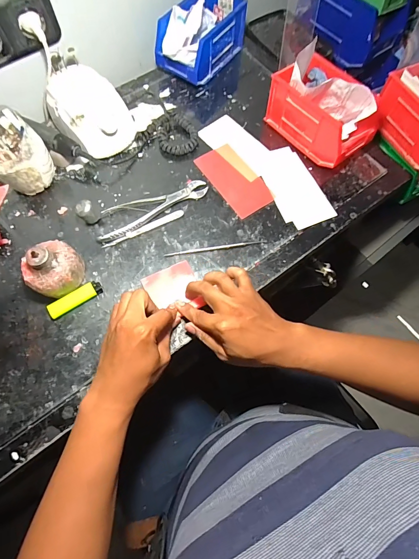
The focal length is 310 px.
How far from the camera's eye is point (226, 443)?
1.312 feet

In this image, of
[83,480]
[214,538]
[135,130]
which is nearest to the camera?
[214,538]

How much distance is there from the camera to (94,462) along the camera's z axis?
1.064 feet

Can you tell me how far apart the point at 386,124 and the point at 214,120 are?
0.31 meters

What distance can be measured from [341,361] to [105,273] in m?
0.35

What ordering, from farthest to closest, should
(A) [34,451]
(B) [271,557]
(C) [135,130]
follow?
(C) [135,130] → (A) [34,451] → (B) [271,557]

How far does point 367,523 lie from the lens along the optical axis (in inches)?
7.93

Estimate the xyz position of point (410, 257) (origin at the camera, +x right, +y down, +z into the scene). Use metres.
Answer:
(0.820, -0.089, 1.269)

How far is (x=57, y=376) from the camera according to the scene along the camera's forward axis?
413 millimetres

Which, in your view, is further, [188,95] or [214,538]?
[188,95]

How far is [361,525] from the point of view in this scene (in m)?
0.20

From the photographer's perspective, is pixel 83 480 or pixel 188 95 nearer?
pixel 83 480

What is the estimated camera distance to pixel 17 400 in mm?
399

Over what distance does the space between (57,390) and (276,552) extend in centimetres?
31.6

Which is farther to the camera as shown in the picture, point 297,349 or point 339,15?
point 339,15

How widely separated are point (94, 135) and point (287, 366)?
0.46 m

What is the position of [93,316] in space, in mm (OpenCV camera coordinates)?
(-165, 53, 442)

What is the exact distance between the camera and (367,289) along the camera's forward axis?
129.2 cm

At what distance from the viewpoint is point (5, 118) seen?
1.465 feet

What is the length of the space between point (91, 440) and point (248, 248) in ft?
1.08

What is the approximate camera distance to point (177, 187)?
20.69 inches

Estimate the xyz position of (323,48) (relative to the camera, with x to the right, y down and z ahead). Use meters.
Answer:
(0.245, -0.497, 0.669)

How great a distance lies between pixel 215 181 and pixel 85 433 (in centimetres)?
41.4
